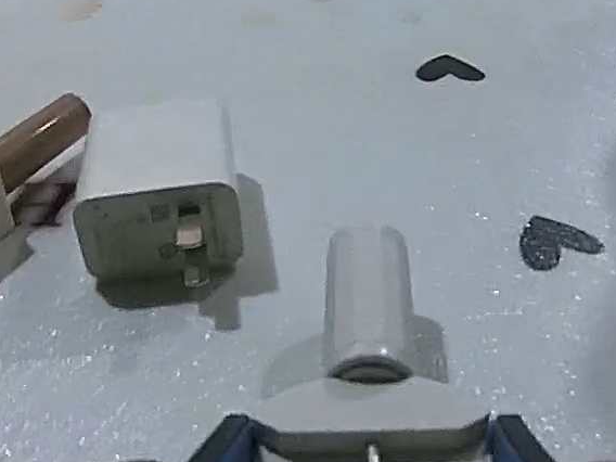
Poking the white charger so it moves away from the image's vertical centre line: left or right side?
right
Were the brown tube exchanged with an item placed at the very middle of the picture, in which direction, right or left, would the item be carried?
left
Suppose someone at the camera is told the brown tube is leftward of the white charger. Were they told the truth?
yes
